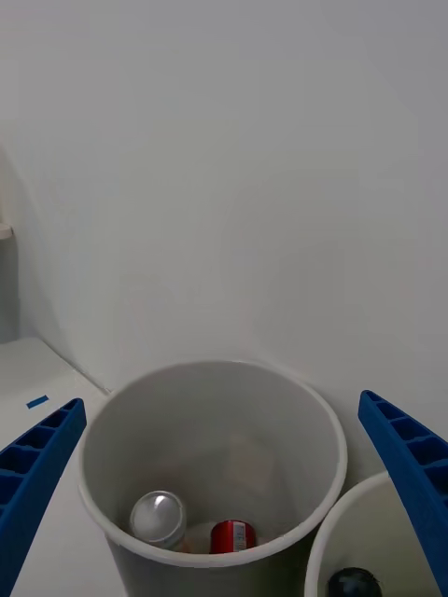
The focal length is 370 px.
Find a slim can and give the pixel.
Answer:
(159, 521)

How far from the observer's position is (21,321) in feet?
3.04

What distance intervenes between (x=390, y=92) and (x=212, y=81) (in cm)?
16.9

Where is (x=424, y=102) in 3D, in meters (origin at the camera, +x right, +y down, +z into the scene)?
(0.123, -0.120, 0.221)

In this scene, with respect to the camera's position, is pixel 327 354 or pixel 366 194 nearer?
pixel 366 194

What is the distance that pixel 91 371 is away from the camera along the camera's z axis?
712 mm

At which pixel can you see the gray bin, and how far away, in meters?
[215,439], 0.402 meters

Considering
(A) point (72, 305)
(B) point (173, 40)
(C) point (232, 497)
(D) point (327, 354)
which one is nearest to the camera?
(D) point (327, 354)

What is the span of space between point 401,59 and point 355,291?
154mm

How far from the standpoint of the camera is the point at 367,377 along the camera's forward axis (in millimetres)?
298

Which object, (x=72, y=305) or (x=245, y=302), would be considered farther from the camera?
(x=72, y=305)

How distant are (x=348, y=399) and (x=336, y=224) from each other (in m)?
0.15

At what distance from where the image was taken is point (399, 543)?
0.823 feet

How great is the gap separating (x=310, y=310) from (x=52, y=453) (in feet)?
0.81

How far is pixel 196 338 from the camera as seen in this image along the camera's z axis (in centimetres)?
45.2

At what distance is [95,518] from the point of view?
0.23 meters

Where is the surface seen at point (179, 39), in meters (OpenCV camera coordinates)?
(-0.041, -0.249, 0.347)

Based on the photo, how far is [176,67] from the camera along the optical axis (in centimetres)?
35.9

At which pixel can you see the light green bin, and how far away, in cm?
(372, 522), 23.9 cm

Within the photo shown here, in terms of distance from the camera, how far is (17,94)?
1.986 feet

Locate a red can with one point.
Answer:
[231,537]
